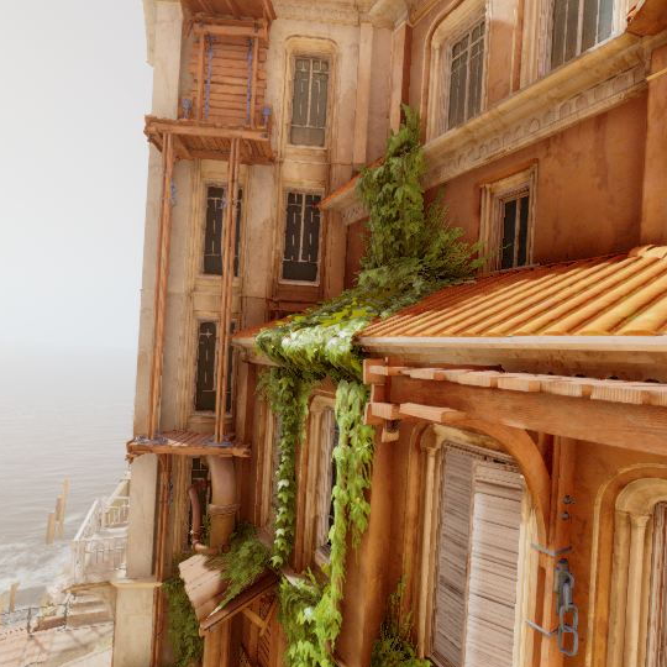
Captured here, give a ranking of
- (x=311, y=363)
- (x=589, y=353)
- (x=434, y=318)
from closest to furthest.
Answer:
(x=589, y=353)
(x=434, y=318)
(x=311, y=363)

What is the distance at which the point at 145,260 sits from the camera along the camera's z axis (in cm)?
1097

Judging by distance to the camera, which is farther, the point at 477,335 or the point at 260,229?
the point at 260,229

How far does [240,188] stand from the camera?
11642 mm

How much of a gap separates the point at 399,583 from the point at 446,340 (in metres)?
3.34

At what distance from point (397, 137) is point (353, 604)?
858cm

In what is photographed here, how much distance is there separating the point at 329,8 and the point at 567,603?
1405 centimetres

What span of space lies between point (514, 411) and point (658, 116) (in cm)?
493

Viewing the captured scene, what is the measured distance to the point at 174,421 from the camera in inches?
428

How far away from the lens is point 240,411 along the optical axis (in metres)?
9.98

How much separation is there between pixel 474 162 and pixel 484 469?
5.67 m

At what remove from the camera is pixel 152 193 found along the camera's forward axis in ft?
36.3

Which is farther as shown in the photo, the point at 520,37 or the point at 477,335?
the point at 520,37

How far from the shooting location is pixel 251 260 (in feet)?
36.5

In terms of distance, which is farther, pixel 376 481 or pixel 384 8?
pixel 384 8

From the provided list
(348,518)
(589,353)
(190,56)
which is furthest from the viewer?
(190,56)

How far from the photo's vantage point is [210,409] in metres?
11.3

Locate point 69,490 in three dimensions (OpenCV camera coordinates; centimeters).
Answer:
(-3147, 1899, 4771)

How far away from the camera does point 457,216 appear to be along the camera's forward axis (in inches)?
303

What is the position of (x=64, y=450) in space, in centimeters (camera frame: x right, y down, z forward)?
(-4368, 1924, 6545)

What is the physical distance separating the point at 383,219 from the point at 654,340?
7.17m

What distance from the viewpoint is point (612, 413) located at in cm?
167

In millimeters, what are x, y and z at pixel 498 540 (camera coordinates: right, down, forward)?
(1711, 2151, 3904)
